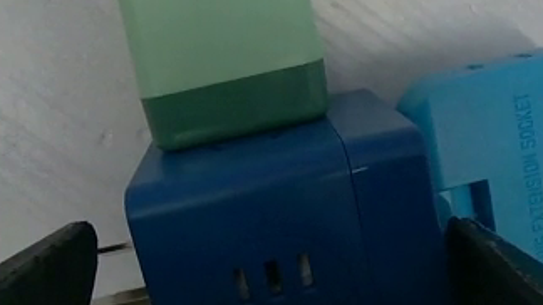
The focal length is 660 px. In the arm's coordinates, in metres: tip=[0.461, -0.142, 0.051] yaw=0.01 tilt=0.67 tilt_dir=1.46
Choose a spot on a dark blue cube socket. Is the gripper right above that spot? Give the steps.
Dark blue cube socket: pixel (289, 280)
Spot straight below the gripper: (271, 233)
Offset right in the image ≈ 0.002 m
Offset up in the image ≈ 0.000 m
Image right, in the arm's axes = (cos(yaw), sin(yaw)) = (cos(0.01), sin(0.01)) = (1.000, 0.010)
Image up, in the arm's axes = (-sin(yaw), cos(yaw)) = (-0.010, 1.000)
Move = offset right × image right + offset up × image up = 0.002 × (1.000, 0.010) + 0.000 × (-0.010, 1.000) = (0.002, 0.000) m
Goal = tip + move = (0.461, -0.142) + (0.002, 0.000) = (0.463, -0.142) m
Length of the move = √(0.002² + 0.000²) = 0.002 m
Lined up (within 0.02 m)? 0.002 < 0.02, so yes
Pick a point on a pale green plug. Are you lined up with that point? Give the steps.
Pale green plug: pixel (217, 46)
Spot straight below the gripper: (271, 233)
Offset right in the image ≈ -0.012 m
Offset up in the image ≈ 0.042 m
Image right, in the arm's axes = (cos(yaw), sin(yaw)) = (cos(0.01), sin(0.01)) = (1.000, 0.010)
Image up, in the arm's axes = (-sin(yaw), cos(yaw)) = (-0.010, 1.000)
Move = offset right × image right + offset up × image up = -0.012 × (1.000, 0.010) + 0.042 × (-0.010, 1.000) = (-0.012, 0.042) m
Goal = tip + move = (0.461, -0.142) + (-0.012, 0.042) = (0.449, -0.100) m
Length of the move = √((-0.012)² + 0.042²) = 0.044 m
Lined up (within 0.02 m)? 0.044 ≥ 0.02, so no
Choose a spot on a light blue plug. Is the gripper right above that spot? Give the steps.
Light blue plug: pixel (540, 161)
Spot straight below the gripper: (271, 233)
Offset right in the image ≈ 0.062 m
Offset up in the image ≈ 0.015 m
Image right, in the arm's axes = (cos(yaw), sin(yaw)) = (cos(0.01), sin(0.01)) = (1.000, 0.010)
Image up, in the arm's axes = (-sin(yaw), cos(yaw)) = (-0.010, 1.000)
Move = offset right × image right + offset up × image up = 0.062 × (1.000, 0.010) + 0.015 × (-0.010, 1.000) = (0.062, 0.016) m
Goal = tip + move = (0.461, -0.142) + (0.062, 0.016) = (0.523, -0.126) m
Length of the move = √(0.062² + 0.016²) = 0.064 m
Lined up (within 0.02 m)? 0.064 ≥ 0.02, so no
